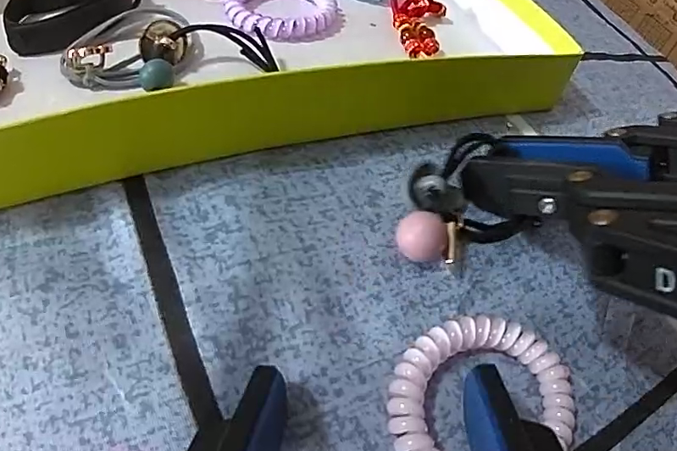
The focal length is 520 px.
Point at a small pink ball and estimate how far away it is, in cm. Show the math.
Position in the image: (419, 237)
Edges: (420, 210), (420, 262)
Size in the image = 262 - 210 = 52 px
Real size ≈ 1.5 cm
Depth = focal length * real size / size in the image = 520 * 1.5 / 52 = 15.0 cm
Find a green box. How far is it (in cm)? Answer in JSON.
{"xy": [33, 149], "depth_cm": 12.3}
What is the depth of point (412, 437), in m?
0.118
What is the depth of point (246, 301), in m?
0.136
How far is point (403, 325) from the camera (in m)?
0.143
